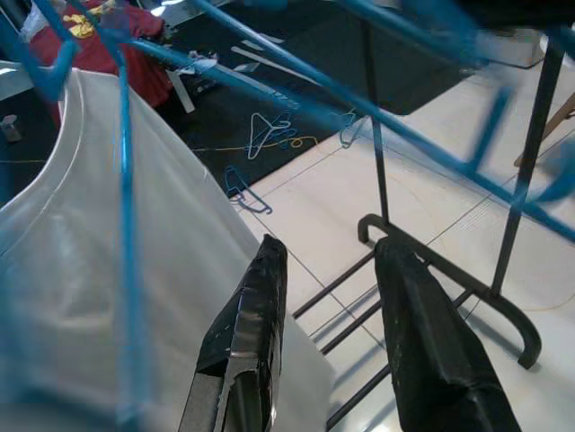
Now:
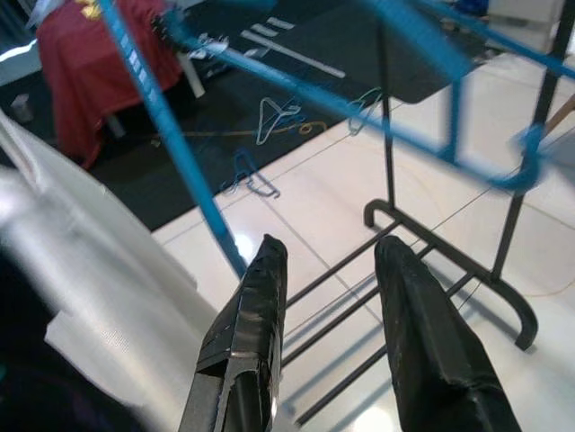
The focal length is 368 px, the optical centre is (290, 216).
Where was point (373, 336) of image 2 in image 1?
[372, 357]
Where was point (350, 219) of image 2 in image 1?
[344, 235]
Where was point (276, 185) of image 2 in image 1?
[267, 201]
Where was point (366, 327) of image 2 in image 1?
[364, 348]
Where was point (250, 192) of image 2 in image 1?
[242, 208]
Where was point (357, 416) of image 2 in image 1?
out of view
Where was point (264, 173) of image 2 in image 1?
[256, 189]
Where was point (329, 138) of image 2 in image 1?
[320, 152]
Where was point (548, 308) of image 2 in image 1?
[550, 322]
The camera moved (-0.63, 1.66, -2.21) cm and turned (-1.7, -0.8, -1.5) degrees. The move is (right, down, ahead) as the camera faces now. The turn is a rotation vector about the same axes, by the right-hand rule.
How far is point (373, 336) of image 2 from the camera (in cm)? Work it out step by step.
In image 1: (372, 357)
Lens distortion: small
Without the rotation = (372, 357) rotated by (1.7, 0.8, 1.5) degrees = (373, 347)
Shift in y = 347 - 336 = 11 px
Pixels from centre = 347 - 216 = 131 px
Depth = (focal length × move down - pixels from centre × move ahead) / shift = (368 × 1.66 - 131 × (-2.21)) / 11 = (610.88 - (-289.51)) / 11 = 900.39 / 11 = 81.9 cm
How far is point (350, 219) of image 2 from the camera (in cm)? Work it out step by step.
In image 1: (344, 235)
Lens distortion: small
Without the rotation = (344, 235) rotated by (1.7, 0.8, 1.5) degrees = (349, 226)
Shift in y = 226 - 219 = 7 px, too small to triangulate
Estimated depth ≈ 104.2 cm
